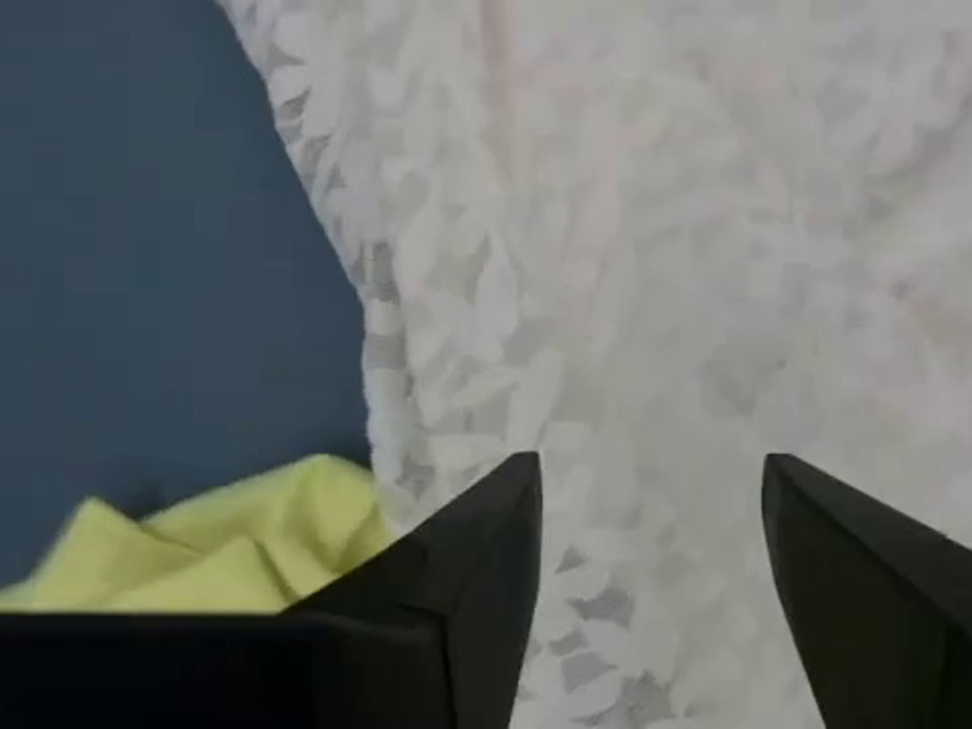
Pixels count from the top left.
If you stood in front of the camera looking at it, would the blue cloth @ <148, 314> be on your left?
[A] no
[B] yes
A
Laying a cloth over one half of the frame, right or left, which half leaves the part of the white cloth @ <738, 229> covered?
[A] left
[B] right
B
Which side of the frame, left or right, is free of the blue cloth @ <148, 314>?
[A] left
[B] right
B
